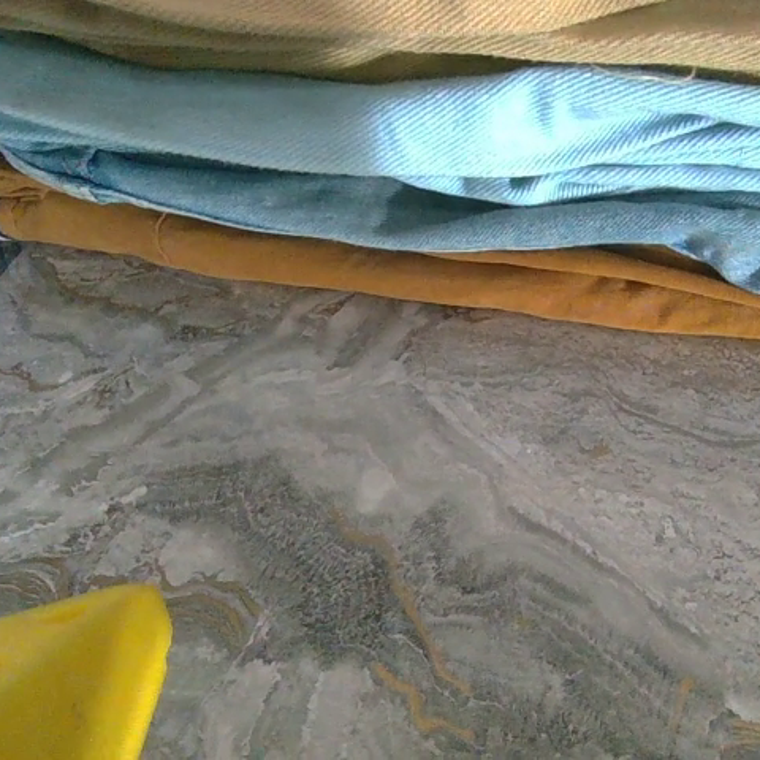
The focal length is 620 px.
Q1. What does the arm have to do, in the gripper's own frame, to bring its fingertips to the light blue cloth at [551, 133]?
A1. Right: 2.0 centimetres, up: 6.0 centimetres and forward: 10.1 centimetres.

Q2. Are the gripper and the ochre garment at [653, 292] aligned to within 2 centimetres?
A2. No.

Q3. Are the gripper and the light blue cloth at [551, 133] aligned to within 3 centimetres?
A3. No.

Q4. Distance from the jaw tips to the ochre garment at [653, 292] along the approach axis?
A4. About 12.5 centimetres.

